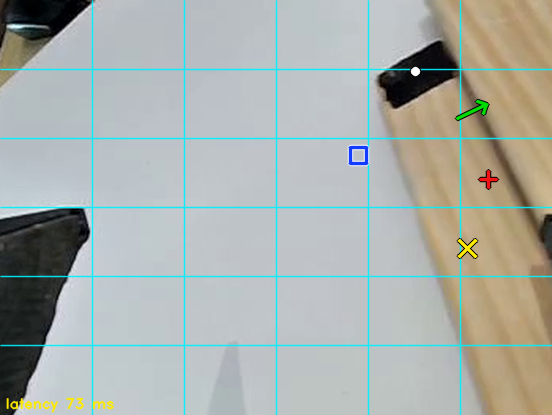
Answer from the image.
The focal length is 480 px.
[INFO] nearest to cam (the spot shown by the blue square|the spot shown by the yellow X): The spot shown by the yellow X
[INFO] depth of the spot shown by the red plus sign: 4.9 inches
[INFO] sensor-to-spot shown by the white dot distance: 6.1 inches
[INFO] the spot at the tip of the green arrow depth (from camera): 4.7 inches
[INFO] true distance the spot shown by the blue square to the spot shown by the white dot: 1.3 inches
